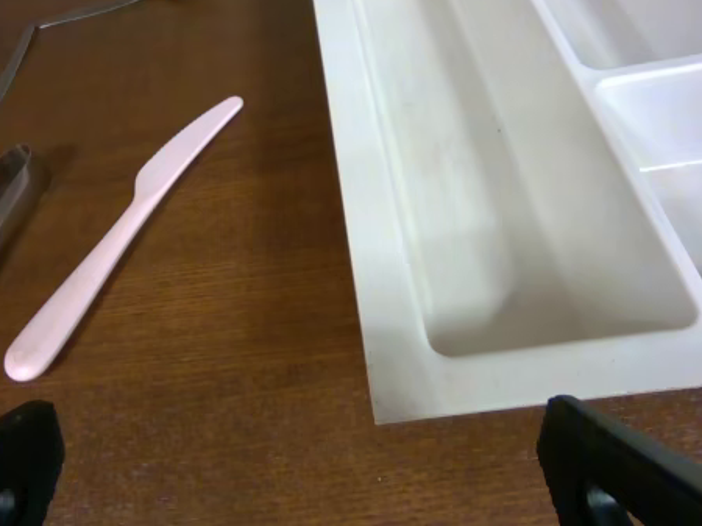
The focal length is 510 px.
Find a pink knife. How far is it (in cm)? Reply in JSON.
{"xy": [30, 355], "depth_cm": 21.4}
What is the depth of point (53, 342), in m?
0.216
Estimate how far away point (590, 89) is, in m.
0.185
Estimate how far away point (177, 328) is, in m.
0.215
